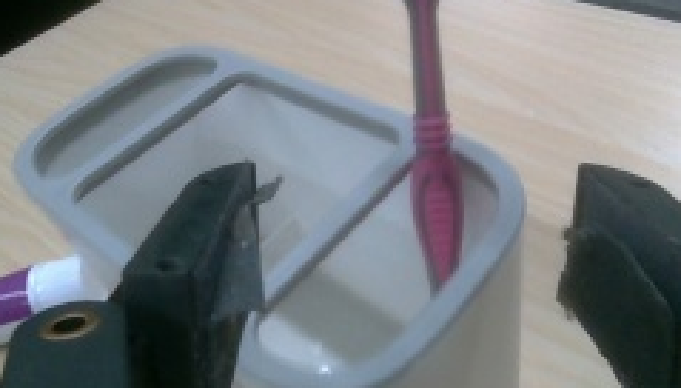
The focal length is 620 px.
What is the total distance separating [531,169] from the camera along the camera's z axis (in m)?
0.300

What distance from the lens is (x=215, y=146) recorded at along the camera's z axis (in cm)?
21.2

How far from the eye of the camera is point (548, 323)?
24.2 cm

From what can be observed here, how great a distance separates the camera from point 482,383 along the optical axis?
0.520 feet

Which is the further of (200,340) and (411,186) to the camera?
(411,186)

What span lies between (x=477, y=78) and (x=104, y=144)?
0.224 meters

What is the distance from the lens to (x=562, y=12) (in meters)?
0.392

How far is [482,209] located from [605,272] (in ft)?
0.208

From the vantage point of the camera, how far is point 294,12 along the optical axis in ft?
1.502

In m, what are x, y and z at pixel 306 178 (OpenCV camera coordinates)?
(-0.012, -0.006, 0.224)

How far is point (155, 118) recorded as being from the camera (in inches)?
7.53

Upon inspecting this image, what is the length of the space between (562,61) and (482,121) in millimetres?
69

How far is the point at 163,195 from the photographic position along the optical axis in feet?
0.672

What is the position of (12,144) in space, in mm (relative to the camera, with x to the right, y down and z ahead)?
(-212, -33, 406)

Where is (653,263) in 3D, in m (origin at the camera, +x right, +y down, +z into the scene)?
(0.040, 0.009, 0.078)

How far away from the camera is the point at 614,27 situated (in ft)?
1.212

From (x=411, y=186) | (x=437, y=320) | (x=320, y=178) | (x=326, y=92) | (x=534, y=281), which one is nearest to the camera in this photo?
(x=437, y=320)

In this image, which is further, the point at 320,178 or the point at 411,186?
the point at 320,178

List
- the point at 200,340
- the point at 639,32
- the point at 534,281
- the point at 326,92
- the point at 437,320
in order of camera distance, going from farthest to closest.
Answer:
the point at 639,32 → the point at 534,281 → the point at 326,92 → the point at 437,320 → the point at 200,340

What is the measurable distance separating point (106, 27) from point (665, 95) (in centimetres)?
41.1

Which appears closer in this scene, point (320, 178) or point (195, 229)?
point (195, 229)

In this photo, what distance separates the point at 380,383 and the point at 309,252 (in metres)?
0.037
